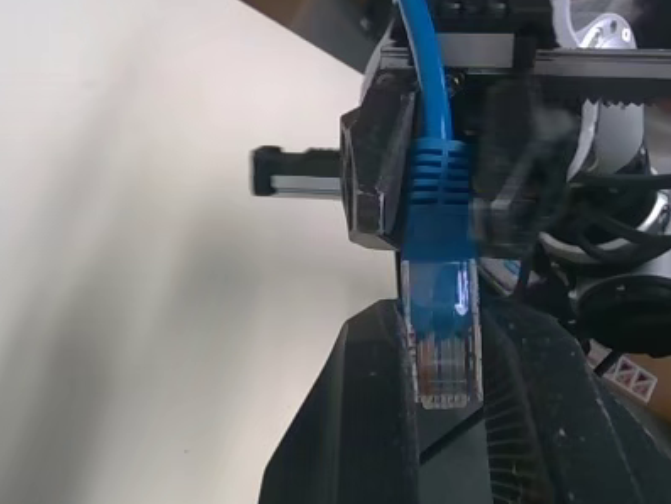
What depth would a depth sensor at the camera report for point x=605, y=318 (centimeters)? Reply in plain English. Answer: Approximately 32.9 centimeters.
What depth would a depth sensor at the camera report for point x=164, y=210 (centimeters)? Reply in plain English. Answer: Approximately 33.8 centimeters.
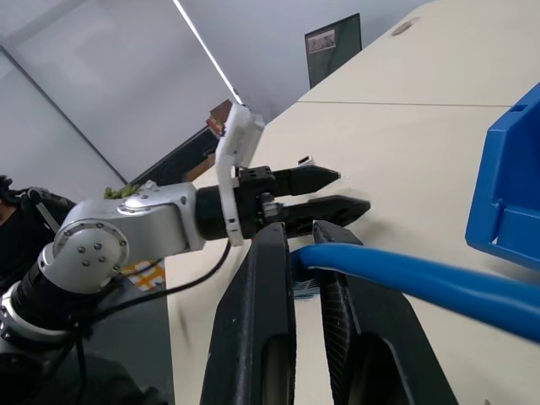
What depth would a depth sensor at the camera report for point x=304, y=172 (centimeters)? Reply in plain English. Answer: Approximately 30.4 centimeters.
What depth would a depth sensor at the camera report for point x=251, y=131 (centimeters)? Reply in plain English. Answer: Approximately 24.4 centimeters.
